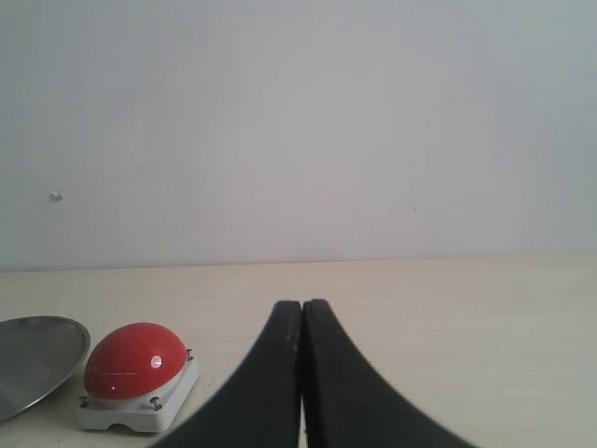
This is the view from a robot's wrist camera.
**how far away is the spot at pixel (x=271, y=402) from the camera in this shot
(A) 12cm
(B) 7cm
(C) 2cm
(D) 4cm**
(B)

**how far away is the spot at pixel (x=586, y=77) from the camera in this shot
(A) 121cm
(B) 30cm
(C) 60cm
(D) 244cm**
(C)

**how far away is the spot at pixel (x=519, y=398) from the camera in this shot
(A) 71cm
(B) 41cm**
(B)

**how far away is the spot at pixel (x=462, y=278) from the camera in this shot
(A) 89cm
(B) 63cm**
(B)

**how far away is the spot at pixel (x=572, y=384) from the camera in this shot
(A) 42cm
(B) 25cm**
(A)

